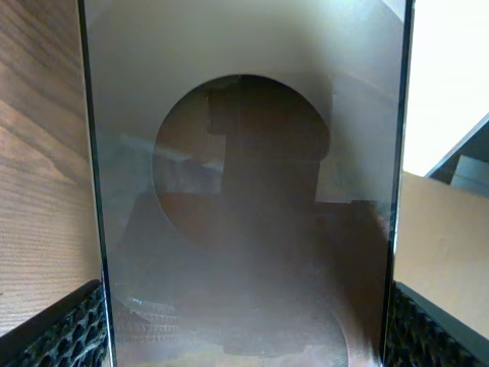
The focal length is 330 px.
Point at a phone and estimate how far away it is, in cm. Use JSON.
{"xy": [245, 91], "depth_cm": 7.6}
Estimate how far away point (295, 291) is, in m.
0.090
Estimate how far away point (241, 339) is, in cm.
9.4
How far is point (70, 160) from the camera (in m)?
0.282
